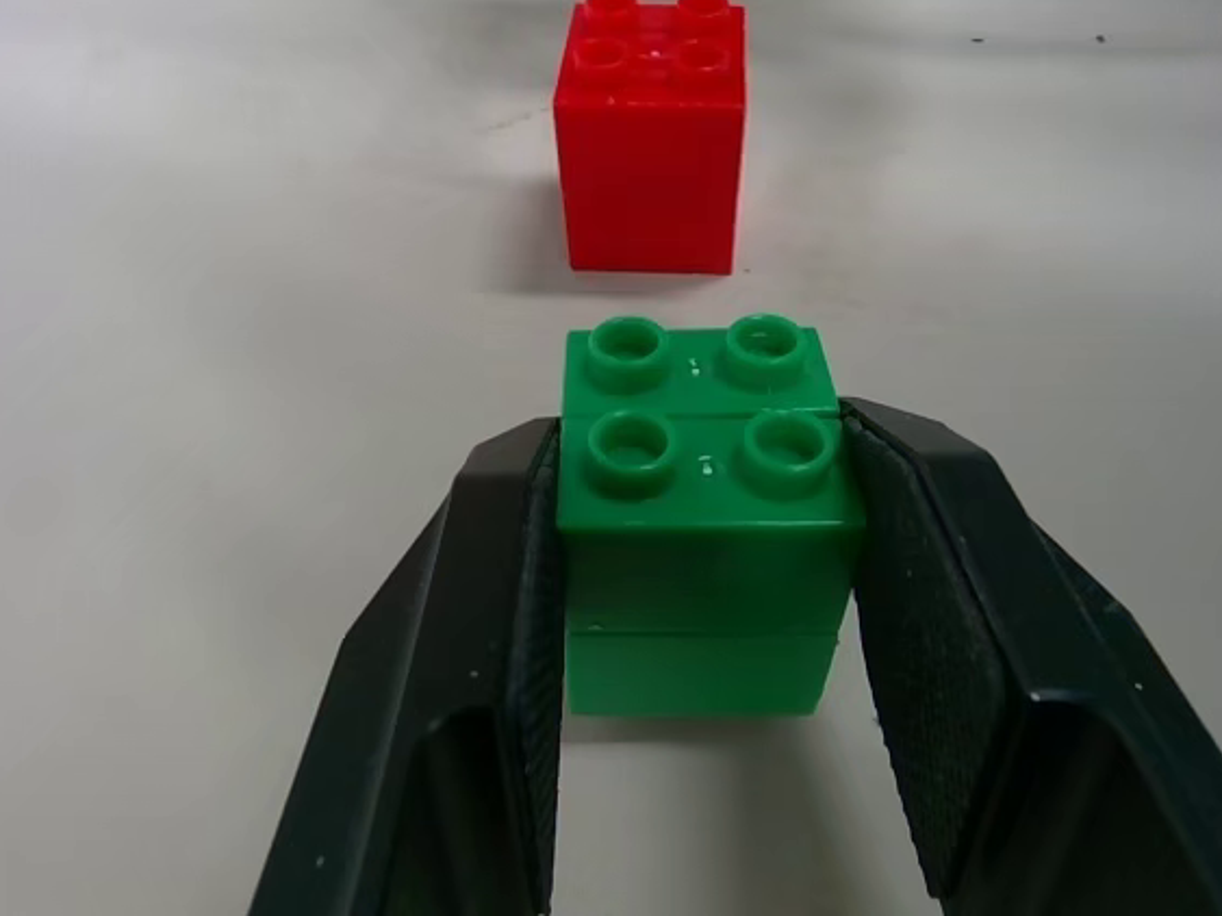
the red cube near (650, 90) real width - 1.1 in
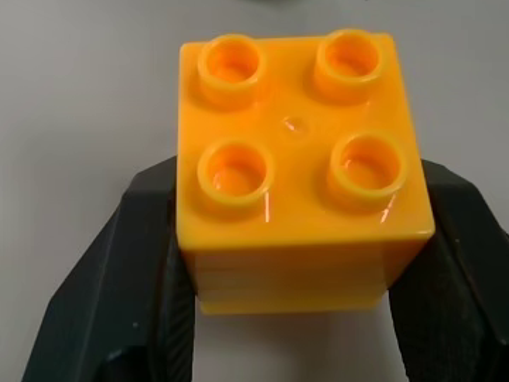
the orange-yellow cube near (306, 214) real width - 1.3 in
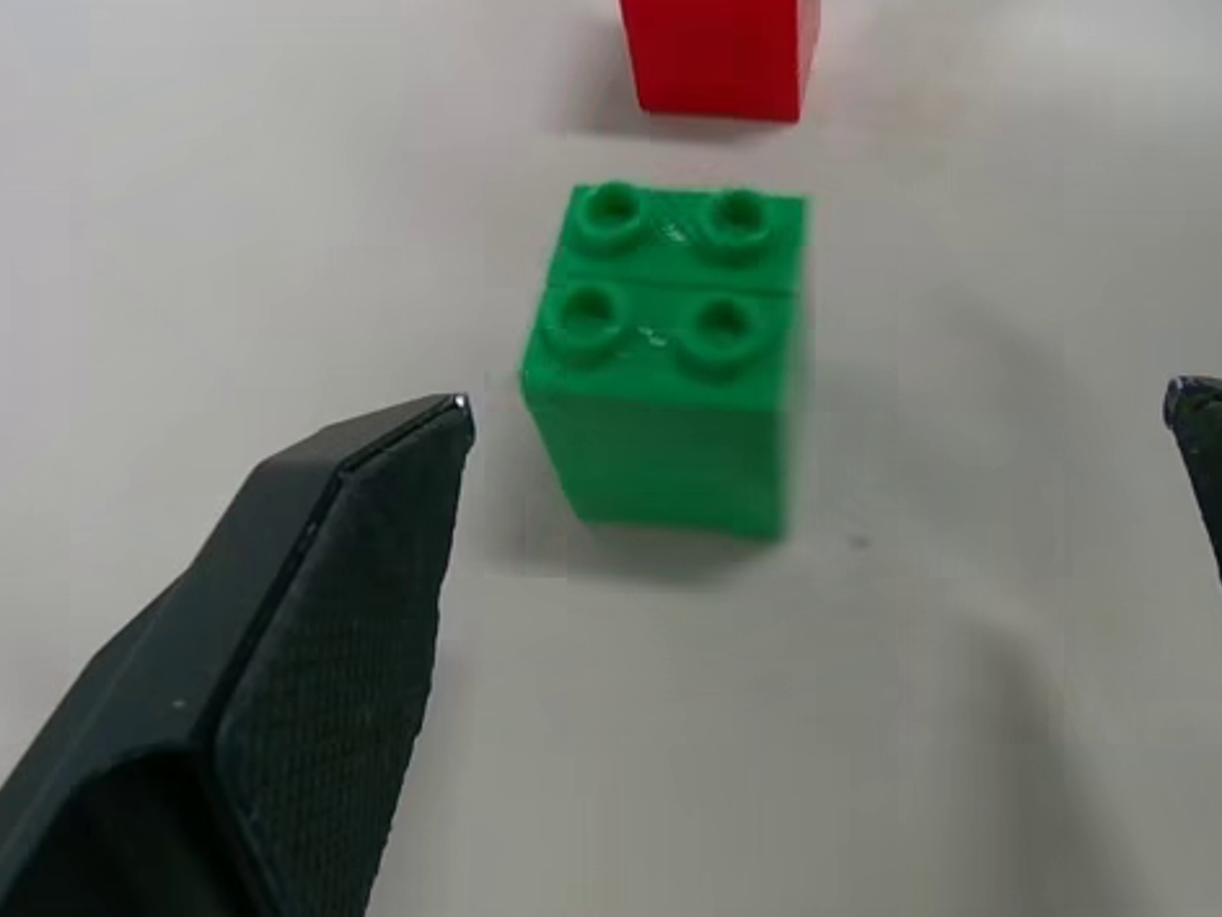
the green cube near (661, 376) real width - 1.2 in
